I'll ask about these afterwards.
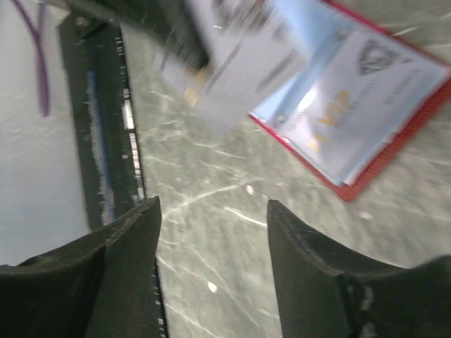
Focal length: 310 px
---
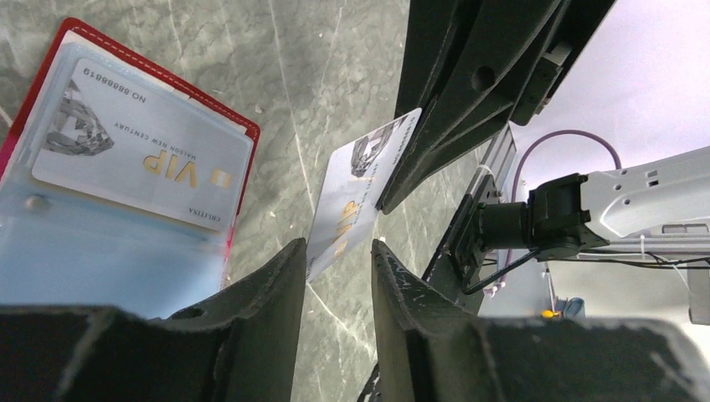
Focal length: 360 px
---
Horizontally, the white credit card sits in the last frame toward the left.
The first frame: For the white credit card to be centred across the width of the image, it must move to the left.
